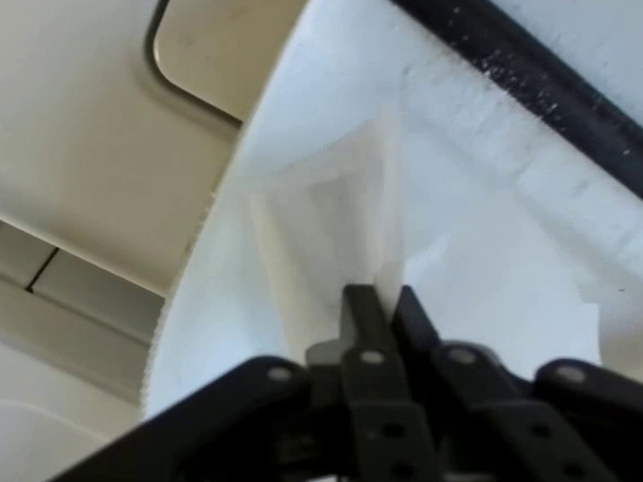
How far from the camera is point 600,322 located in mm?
269

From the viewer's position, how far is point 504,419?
0.103 metres

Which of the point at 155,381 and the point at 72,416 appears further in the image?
the point at 72,416

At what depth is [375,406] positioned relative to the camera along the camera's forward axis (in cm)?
10.4

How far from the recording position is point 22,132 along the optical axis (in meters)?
0.248

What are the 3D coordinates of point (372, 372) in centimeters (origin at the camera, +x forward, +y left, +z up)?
(12.3, -0.9, -2.4)

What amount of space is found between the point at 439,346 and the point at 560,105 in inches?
4.83

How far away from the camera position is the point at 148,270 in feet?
0.910

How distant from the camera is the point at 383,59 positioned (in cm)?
21.7

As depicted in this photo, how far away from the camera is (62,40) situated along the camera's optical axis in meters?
0.229

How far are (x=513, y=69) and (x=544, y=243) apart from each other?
0.068 meters

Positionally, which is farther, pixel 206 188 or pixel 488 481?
pixel 206 188

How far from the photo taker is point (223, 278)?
0.257 meters

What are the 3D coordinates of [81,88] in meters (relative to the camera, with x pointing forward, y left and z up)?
(0.238, 0.089, 0.057)

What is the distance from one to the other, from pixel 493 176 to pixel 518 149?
12 mm

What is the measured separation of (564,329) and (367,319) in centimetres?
15.0

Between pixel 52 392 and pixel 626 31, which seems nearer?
pixel 626 31

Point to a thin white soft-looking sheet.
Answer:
[332,219]
